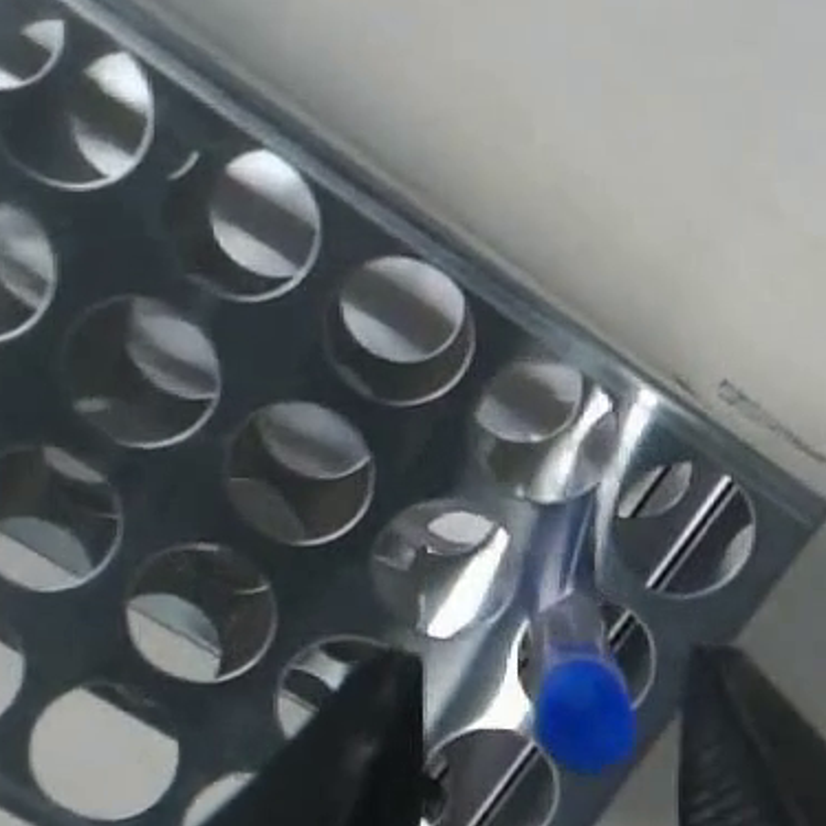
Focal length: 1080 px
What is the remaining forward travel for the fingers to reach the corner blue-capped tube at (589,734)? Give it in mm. 12 millimeters or so.
